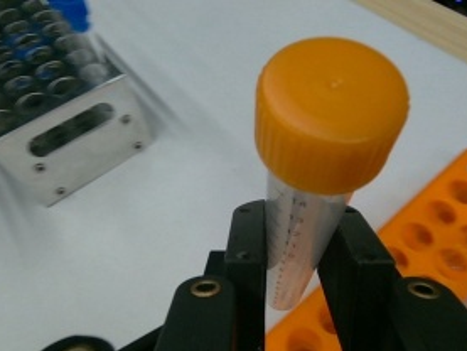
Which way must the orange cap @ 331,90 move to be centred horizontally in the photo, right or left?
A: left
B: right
A
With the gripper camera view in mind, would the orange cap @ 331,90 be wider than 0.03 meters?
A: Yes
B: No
B
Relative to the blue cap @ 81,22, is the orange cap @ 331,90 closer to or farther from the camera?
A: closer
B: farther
A
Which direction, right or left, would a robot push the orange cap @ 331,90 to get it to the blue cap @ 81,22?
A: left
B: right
A
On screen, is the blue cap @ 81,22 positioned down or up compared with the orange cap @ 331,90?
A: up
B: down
A
